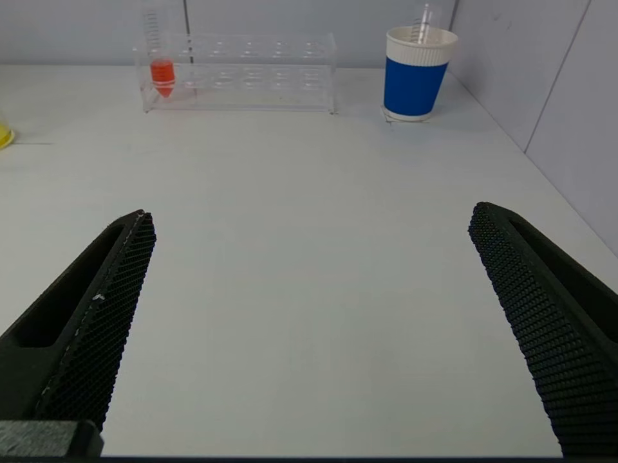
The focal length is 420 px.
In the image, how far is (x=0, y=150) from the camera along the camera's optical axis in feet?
1.380

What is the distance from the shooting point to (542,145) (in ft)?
1.419

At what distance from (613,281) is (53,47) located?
0.764 metres

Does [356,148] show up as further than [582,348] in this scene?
Yes

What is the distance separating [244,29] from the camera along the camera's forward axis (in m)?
0.632

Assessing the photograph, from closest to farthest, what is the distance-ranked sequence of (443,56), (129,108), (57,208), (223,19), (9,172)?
(57,208), (9,172), (443,56), (129,108), (223,19)

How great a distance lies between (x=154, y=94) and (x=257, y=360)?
0.398 metres

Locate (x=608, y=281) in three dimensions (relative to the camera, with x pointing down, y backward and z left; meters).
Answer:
(0.037, -0.315, -0.215)

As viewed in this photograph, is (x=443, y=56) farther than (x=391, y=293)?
Yes

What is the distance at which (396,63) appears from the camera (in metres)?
0.473

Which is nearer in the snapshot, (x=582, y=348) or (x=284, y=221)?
(x=582, y=348)

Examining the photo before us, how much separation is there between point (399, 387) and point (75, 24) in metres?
0.680

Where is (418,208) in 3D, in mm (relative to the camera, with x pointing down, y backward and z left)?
(-20, -374, -95)

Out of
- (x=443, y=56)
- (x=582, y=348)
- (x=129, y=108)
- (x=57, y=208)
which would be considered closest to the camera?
(x=582, y=348)

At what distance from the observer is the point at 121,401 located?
218 mm

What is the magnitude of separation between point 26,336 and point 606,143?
410 mm

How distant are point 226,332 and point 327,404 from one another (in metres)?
0.076

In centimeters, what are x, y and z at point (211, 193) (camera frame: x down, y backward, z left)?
(-3.4, -37.5, 8.9)

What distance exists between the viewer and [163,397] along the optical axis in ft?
0.728

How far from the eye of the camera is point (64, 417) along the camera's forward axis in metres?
0.069

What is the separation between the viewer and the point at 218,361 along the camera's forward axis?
242 mm

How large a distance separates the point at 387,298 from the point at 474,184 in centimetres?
18.3

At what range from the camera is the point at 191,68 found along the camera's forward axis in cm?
61.5
